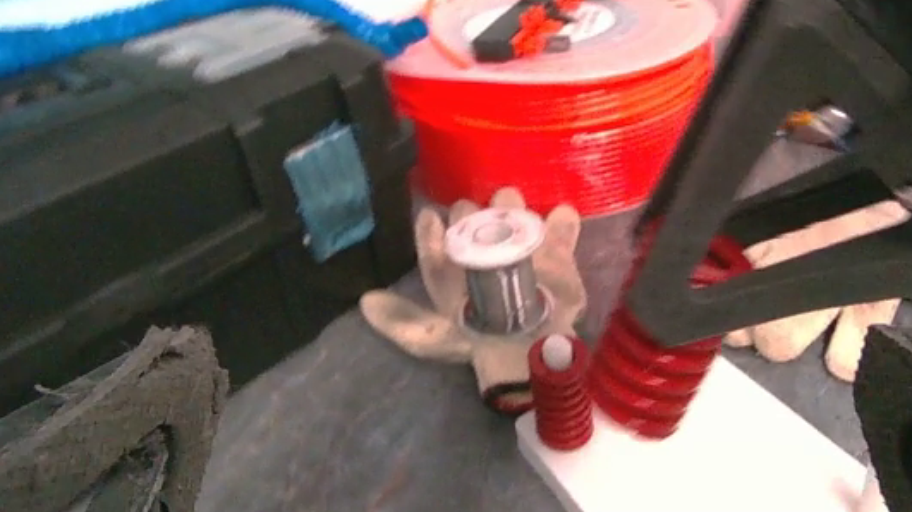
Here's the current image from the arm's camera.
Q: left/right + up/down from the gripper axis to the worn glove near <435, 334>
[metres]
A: left: 0.071 and down: 0.214
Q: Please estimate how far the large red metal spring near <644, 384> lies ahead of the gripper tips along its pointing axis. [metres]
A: 0.051
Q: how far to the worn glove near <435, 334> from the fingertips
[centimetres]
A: 34.9
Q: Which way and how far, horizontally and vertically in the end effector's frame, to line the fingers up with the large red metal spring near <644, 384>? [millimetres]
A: right: 24 and down: 47
